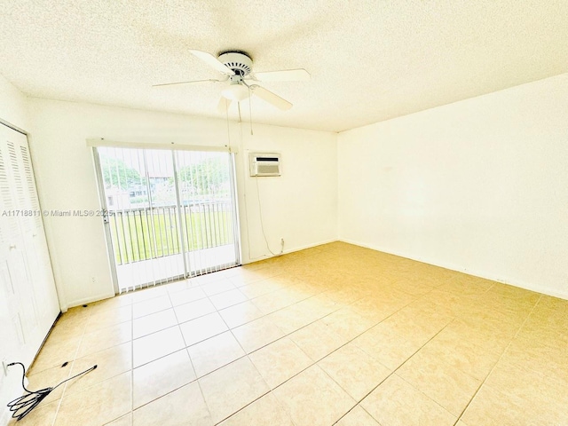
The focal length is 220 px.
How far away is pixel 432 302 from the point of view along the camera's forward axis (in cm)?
247

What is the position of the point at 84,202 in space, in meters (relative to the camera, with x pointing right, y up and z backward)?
(-2.40, 0.12, -2.67)

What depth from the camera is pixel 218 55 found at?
1726 millimetres

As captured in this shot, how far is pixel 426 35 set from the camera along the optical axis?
160 cm

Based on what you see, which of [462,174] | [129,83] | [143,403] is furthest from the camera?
[462,174]

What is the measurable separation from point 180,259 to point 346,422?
284 cm

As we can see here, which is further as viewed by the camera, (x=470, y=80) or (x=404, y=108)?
(x=404, y=108)

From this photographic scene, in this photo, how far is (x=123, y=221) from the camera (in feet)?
9.49

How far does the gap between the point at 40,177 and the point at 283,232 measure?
10.9 feet

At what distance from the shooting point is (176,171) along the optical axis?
3129 millimetres

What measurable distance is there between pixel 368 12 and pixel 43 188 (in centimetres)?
347

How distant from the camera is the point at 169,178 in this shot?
10.1 ft

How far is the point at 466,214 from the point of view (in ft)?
10.2

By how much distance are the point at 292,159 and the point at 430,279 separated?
2.94 metres

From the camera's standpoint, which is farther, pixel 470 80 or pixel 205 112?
pixel 205 112

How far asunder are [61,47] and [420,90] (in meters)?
3.36

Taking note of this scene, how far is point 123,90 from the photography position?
7.52ft

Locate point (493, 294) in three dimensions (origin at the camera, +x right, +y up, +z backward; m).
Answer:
(2.44, -0.95, -2.57)

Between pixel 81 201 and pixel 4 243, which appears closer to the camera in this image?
pixel 4 243

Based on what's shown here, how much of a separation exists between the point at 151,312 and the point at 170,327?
1.46 ft

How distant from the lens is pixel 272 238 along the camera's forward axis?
4.16m

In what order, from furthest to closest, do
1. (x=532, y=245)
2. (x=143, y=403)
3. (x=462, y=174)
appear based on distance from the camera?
1. (x=462, y=174)
2. (x=532, y=245)
3. (x=143, y=403)

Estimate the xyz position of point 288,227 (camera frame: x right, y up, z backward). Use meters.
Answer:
(0.10, -0.29, -4.35)
